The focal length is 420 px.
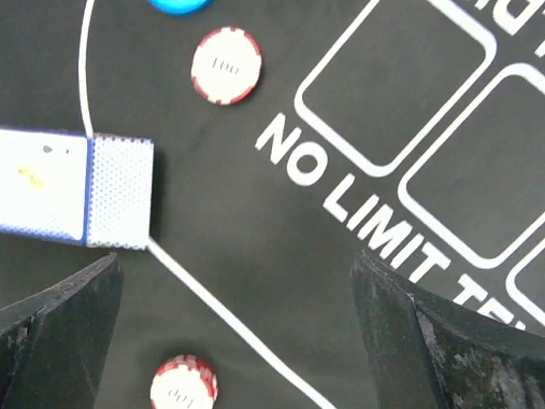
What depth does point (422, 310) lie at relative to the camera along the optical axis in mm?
94

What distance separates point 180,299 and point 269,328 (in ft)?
0.199

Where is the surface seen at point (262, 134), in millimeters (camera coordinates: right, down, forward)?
(-6, -42, 253)

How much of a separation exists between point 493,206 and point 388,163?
0.202 ft

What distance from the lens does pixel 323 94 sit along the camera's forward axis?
0.807ft

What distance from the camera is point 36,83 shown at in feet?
0.898

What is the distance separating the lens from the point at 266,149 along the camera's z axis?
0.254 metres

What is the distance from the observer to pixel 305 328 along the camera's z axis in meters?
0.261

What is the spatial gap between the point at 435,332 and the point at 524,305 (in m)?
0.191

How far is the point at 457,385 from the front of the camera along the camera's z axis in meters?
0.076

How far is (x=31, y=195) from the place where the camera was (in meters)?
0.258

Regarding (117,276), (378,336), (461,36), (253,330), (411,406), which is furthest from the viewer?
(253,330)

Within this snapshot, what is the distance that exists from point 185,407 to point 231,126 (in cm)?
17.4

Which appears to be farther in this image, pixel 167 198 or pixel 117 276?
pixel 167 198

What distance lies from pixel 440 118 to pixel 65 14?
0.791 ft

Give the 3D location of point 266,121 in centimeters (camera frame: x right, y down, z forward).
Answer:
(-0.4, -5.0, 25.2)

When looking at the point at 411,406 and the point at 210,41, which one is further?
the point at 210,41

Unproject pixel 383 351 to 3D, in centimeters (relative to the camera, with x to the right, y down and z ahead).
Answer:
(3.0, 4.0, 11.7)

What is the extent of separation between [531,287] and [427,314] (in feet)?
0.606

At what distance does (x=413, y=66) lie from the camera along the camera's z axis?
23.7cm

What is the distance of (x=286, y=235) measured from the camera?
0.257 metres

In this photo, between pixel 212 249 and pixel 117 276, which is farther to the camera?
pixel 212 249

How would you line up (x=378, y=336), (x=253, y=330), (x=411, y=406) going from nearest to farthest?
(x=411, y=406) → (x=378, y=336) → (x=253, y=330)
